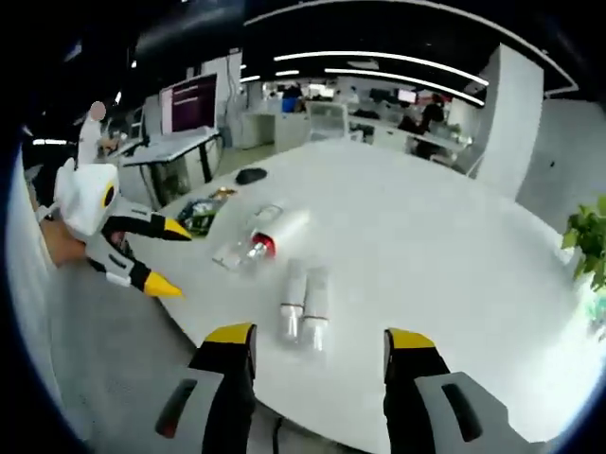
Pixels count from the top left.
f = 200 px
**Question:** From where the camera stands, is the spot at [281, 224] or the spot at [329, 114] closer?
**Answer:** the spot at [281, 224]

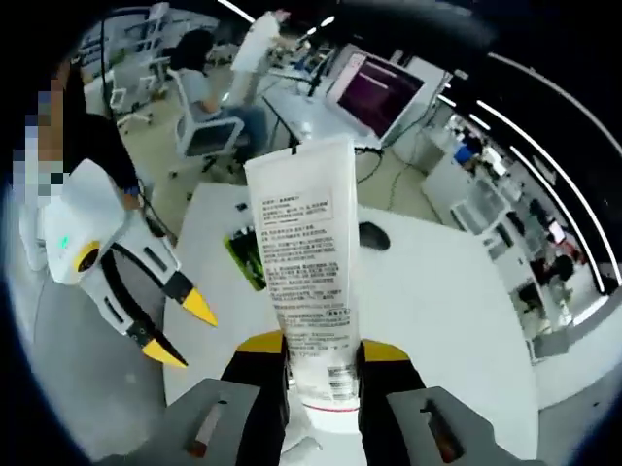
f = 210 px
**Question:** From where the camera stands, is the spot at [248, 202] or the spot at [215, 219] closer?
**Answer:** the spot at [215, 219]

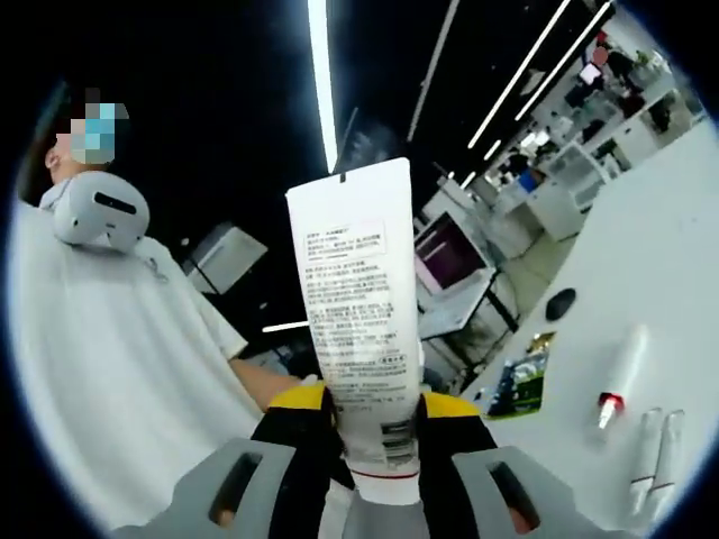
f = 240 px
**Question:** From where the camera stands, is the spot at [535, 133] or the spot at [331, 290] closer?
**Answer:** the spot at [331, 290]

